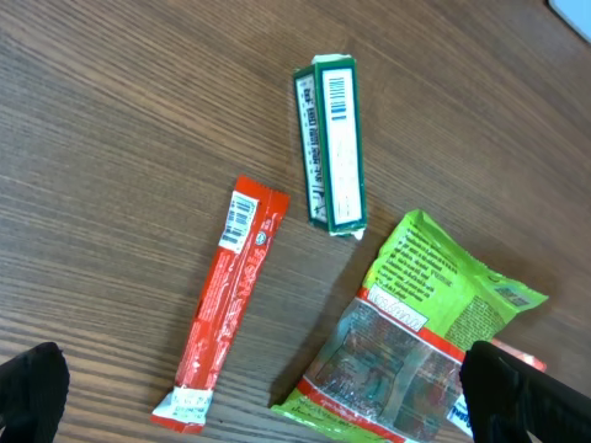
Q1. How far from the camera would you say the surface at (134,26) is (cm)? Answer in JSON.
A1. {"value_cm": 19.7}

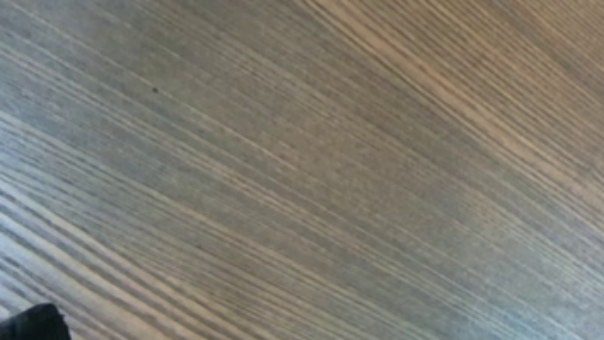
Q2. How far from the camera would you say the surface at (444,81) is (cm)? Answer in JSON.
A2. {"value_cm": 23.4}

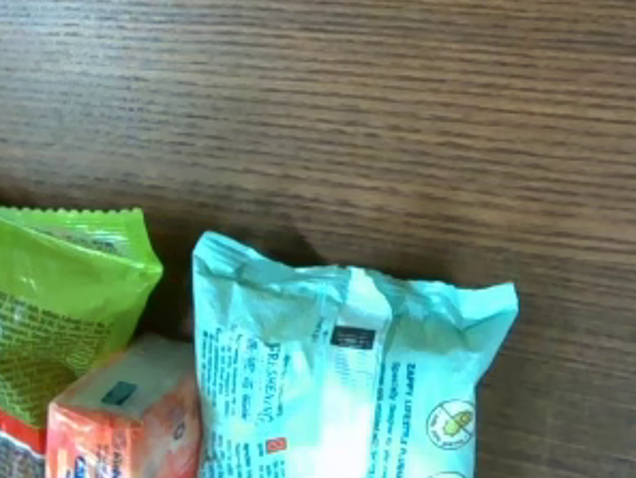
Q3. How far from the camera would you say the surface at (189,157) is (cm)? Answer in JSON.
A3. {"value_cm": 19.6}

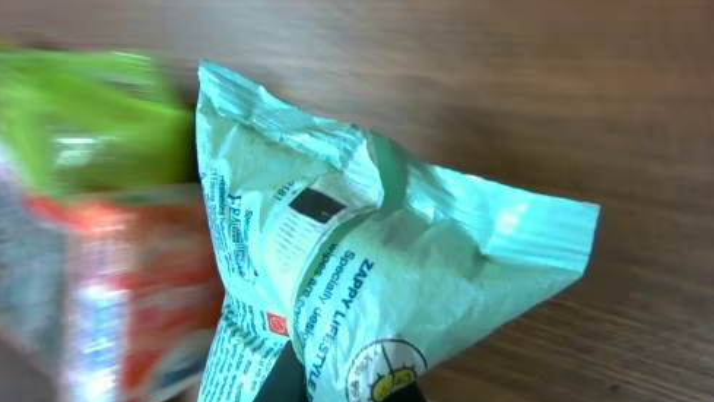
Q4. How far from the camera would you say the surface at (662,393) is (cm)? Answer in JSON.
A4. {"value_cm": 12.8}

